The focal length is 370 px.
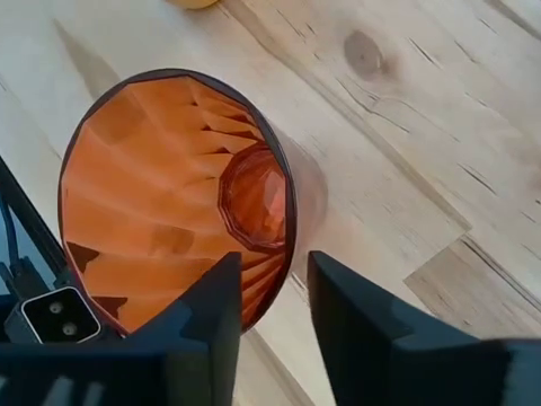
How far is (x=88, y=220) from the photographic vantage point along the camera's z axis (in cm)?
13.5

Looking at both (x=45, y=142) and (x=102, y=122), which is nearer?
(x=102, y=122)

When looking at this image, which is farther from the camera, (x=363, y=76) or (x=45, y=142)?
(x=45, y=142)

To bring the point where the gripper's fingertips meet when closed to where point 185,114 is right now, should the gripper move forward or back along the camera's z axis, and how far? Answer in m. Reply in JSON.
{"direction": "forward", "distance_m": 0.023}

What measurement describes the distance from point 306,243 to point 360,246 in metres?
0.031

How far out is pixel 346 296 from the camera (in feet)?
0.252

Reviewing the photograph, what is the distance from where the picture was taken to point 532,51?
177 millimetres

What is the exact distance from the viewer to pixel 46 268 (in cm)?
28.1

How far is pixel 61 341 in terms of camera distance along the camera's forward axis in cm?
23.3

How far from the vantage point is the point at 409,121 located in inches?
7.71

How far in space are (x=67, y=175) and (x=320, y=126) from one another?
0.137 meters

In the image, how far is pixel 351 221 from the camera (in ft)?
0.683

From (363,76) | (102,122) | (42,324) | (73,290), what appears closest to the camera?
(102,122)

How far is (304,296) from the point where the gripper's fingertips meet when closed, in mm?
117

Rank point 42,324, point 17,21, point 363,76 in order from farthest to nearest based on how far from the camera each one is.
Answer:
1. point 17,21
2. point 42,324
3. point 363,76

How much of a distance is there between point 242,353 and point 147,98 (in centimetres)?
17.9

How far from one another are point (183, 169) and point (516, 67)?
0.163 meters

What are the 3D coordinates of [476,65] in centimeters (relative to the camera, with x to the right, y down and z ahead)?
(10.0, -6.7, 18.4)

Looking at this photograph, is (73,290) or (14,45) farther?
(14,45)

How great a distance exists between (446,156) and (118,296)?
0.168m

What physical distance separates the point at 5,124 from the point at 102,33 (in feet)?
0.425

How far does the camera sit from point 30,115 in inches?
11.51

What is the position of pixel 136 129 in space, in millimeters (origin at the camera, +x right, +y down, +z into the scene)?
(-49, -27, 130)

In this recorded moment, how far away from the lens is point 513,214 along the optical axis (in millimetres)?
183

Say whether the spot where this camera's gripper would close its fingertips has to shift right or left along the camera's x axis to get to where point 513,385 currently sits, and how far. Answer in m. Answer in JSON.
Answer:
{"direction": "right", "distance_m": 0.021}

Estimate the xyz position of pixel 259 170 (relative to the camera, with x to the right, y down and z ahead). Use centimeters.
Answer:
(-0.6, -1.7, 19.0)

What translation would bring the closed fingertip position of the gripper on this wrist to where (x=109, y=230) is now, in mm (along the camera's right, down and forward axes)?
(-66, -8, 30)
